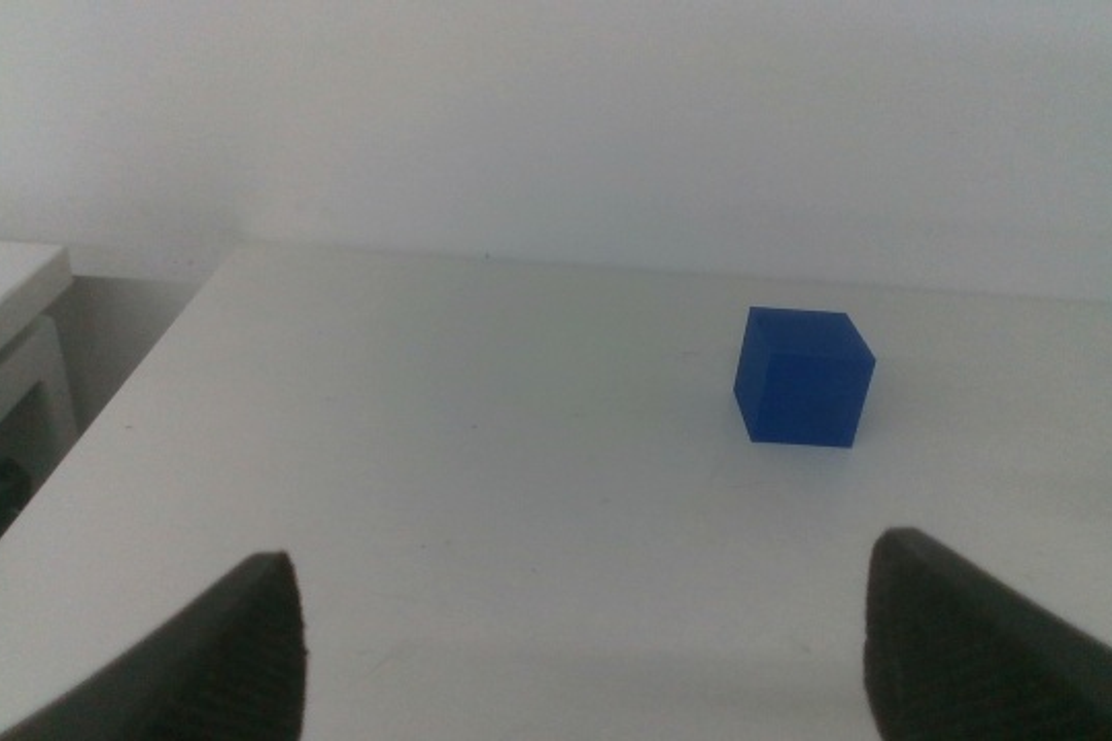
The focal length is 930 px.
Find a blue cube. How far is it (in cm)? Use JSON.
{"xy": [806, 359], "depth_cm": 43.7}
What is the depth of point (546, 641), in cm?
34.0
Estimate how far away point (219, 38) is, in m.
0.585
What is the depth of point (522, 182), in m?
0.626
